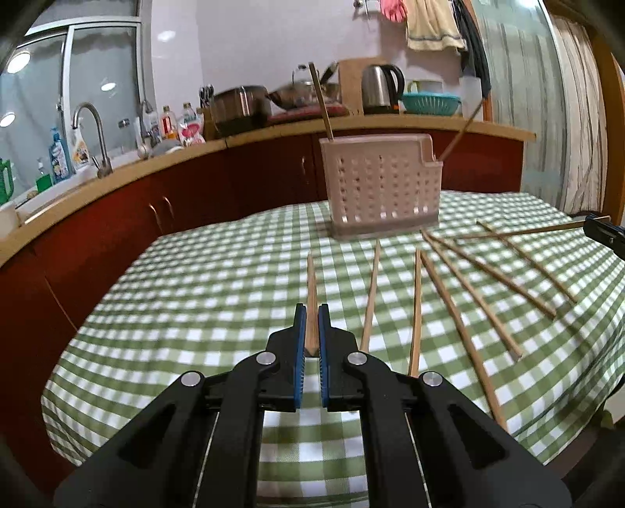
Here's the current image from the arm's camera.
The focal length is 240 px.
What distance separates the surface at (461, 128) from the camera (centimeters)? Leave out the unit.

54.3

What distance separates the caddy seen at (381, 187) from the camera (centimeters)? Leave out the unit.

32.1

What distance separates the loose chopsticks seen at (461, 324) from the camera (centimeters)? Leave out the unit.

17.9

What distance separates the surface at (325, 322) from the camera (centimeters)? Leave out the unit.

10.6

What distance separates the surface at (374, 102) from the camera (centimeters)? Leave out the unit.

77.6

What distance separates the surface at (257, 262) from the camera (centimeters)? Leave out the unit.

33.4

